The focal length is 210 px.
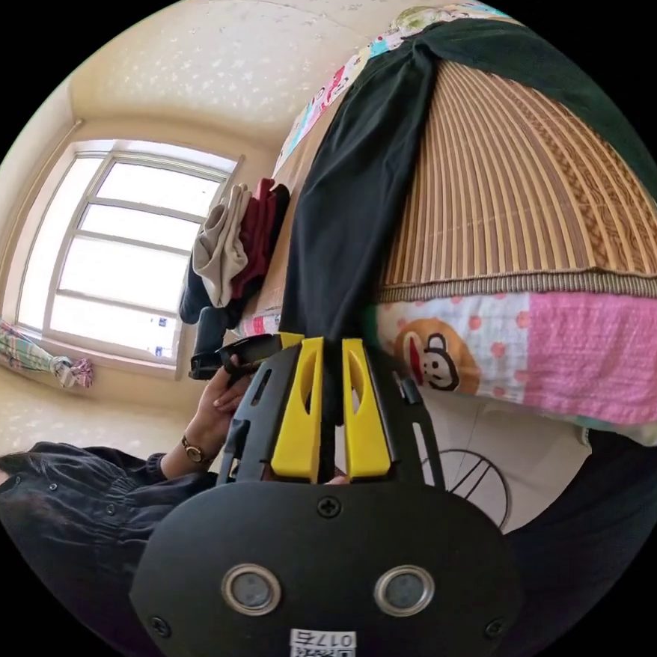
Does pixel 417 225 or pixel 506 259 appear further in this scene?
pixel 417 225

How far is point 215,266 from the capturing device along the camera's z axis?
1.860 feet

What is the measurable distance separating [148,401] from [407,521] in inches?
84.13

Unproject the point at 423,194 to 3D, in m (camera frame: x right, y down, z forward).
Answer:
(0.095, -0.137, 0.178)

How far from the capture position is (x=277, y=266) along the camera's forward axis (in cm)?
54.4

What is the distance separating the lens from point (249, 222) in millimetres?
603

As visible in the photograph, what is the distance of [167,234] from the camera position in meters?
1.552

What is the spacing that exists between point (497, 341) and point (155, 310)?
2.172 m

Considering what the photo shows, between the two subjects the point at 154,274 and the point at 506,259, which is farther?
the point at 154,274

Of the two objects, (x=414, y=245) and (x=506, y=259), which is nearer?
(x=506, y=259)

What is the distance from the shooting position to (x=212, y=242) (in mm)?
553

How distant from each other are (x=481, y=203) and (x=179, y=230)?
230.0 centimetres

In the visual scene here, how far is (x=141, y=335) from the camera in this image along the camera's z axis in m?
1.431

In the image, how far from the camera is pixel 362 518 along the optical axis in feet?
0.124

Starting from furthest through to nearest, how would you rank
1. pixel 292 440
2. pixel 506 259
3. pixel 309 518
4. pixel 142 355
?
pixel 142 355 > pixel 506 259 > pixel 292 440 > pixel 309 518

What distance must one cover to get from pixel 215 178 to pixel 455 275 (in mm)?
2541

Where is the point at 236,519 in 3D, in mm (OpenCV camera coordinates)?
(-24, 47, 36)

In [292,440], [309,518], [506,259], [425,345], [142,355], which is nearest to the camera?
[309,518]

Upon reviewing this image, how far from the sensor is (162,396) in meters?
1.432

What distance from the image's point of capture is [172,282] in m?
1.611

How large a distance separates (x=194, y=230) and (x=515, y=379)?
2348 mm

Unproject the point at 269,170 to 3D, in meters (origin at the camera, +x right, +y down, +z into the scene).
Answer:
(-0.613, -1.654, 1.814)

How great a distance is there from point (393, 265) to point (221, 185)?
2.396 m
